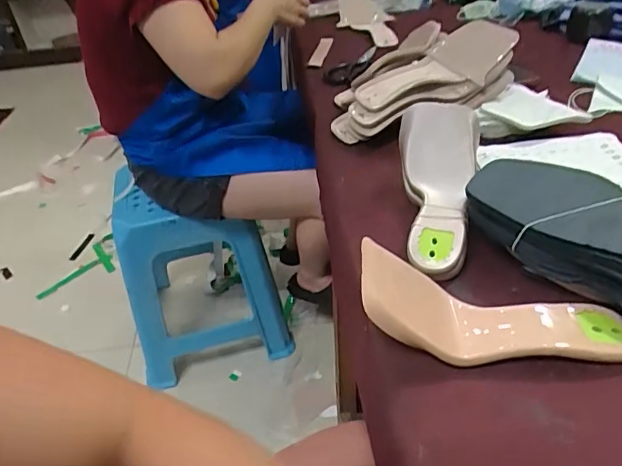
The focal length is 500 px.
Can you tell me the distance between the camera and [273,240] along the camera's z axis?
1.627 meters

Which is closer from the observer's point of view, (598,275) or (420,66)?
(598,275)

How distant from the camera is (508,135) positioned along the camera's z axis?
0.715 meters

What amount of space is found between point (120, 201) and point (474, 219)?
0.813 meters

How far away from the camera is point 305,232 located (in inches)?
41.08

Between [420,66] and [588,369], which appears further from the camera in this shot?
[420,66]

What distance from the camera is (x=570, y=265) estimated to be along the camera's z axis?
448 mm

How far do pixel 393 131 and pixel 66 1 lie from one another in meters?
2.421

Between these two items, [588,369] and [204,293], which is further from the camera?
[204,293]

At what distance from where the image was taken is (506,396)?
388 millimetres

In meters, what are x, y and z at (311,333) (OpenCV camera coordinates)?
(0.001, 0.271, 1.346)

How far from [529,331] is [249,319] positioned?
899 mm

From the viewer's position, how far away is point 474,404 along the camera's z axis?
1.252 ft

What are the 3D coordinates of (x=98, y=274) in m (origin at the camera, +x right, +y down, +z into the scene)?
(-0.715, 0.140, 1.681)

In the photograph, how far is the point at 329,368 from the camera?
121.7 centimetres

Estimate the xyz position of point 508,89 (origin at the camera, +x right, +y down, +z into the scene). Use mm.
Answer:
(292, -212, 738)

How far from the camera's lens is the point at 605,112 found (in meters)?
0.749

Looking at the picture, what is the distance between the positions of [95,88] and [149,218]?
275 millimetres

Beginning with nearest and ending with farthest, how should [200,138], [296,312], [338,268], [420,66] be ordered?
1. [338,268]
2. [420,66]
3. [200,138]
4. [296,312]

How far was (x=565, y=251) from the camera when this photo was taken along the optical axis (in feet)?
1.464

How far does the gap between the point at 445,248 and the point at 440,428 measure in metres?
0.182

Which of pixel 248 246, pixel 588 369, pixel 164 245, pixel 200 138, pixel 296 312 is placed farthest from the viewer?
pixel 296 312

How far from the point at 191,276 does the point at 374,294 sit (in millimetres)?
1200
